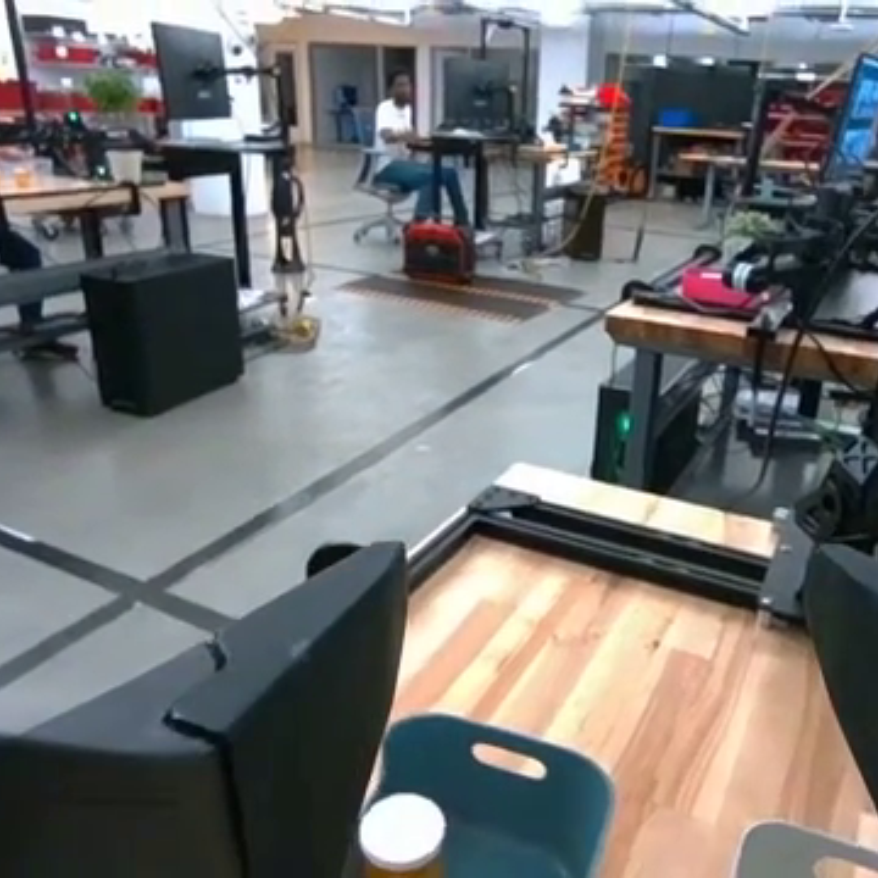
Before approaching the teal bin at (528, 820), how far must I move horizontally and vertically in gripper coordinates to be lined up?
Left 2.6 cm, down 33.3 cm.

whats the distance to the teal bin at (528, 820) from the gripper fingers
44.0 cm.

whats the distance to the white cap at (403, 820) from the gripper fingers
37.4 cm.

